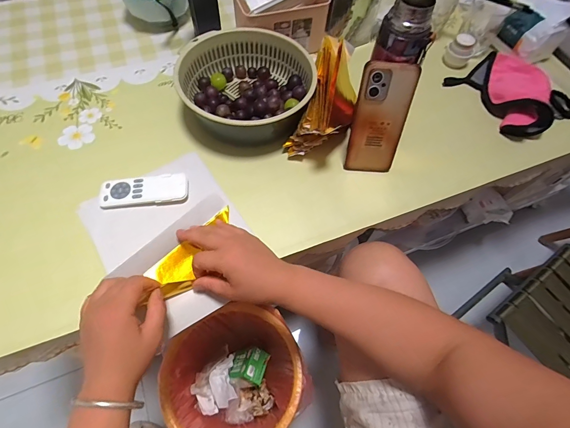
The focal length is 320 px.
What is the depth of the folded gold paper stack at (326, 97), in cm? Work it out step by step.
Edges: (341, 38), (296, 156)
True size across the line of sight ≈ 21.0 cm
Size in pixels = √((341 - 296)² + (156 - 38)²) = 126 px
Distance from the camera = focal length × true size / size in pixels = 320 × 21.0 / 126 = 53.3 cm
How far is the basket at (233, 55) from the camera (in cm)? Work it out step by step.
Edges: (174, 85), (316, 85)
True size across the line of sight ≈ 24.6 cm
Size in pixels = 316 - 174 = 142 px
Distance from the camera = focal length × true size / size in pixels = 320 × 24.6 / 142 = 55.4 cm
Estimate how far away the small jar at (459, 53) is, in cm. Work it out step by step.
Edges: (466, 33), (453, 68)
True size across the line of sight ≈ 7.6 cm
Size in pixels = √((466 - 453)² + (68 - 33)²) = 37 px
Distance from the camera = focal length × true size / size in pixels = 320 × 7.6 / 37 = 65.7 cm
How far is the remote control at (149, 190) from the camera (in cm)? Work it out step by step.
Edges: (99, 194), (188, 186)
True size across the line of sight ≈ 13.4 cm
Size in pixels = √((188 - 99)² + (194 - 186)²) = 89 px
Distance from the camera = focal length × true size / size in pixels = 320 × 13.4 / 89 = 48.2 cm
